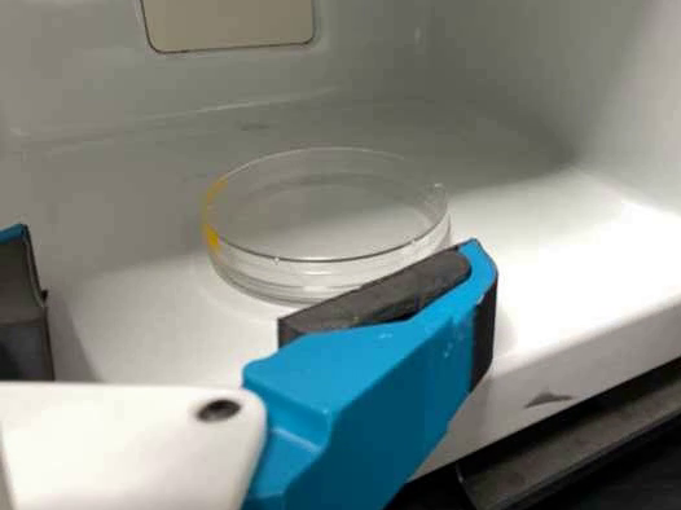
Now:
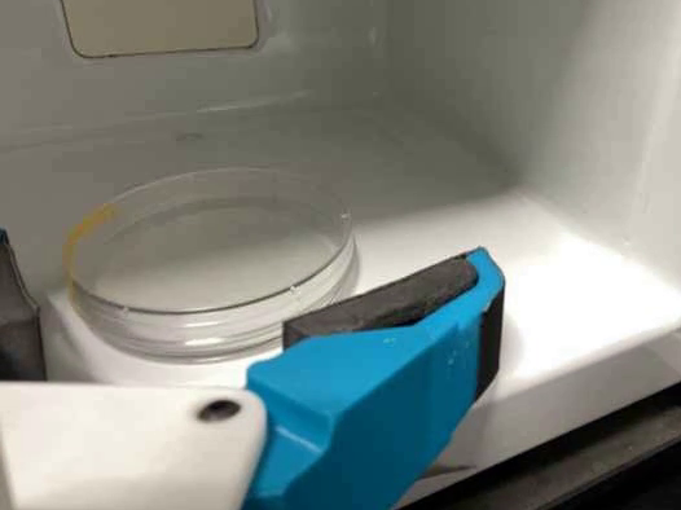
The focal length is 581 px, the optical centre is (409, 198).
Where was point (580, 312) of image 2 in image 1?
[654, 266]
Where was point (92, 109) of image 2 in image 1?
[165, 102]
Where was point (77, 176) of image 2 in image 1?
[162, 163]
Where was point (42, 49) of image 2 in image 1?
[121, 46]
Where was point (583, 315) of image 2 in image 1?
[657, 268]
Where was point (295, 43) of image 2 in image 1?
[348, 39]
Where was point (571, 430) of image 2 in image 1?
[647, 373]
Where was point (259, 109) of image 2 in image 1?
[314, 101]
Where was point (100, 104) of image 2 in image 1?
[172, 97]
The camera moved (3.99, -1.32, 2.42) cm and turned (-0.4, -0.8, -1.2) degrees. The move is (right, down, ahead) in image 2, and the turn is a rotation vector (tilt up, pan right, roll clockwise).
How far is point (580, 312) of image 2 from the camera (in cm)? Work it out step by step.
Same point in image 1: (654, 266)
Lens distortion: small
Corrected for the turn = (654, 266) rotated by (0.4, 0.8, 1.2) degrees = (662, 268)
Disparity in x = 662 - 580 = 82 px
Pixels from centre = 662 - 409 = 253 px
Depth = (focal length * move right - pixels from centre * move ahead) / disparity = (581 * 3.99 - 253 * 2.42) / 82 = (2318.19 - 612.26) / 82 = 1705.93 / 82 = 20.8 cm
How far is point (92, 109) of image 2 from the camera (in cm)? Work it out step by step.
Same point in image 1: (165, 102)
Lens distortion: small
Corrected for the turn = (165, 102) rotated by (0.4, 0.8, 1.2) degrees = (176, 93)
Disparity in x = 176 - 92 = 84 px
Pixels from centre = 176 - 409 = -233 px
Depth = (focal length * move right - pixels from centre * move ahead) / disparity = (581 * 3.99 - (-233) * 2.42) / 84 = (2318.19 - (-563.86)) / 84 = 2882.05 / 84 = 34.3 cm
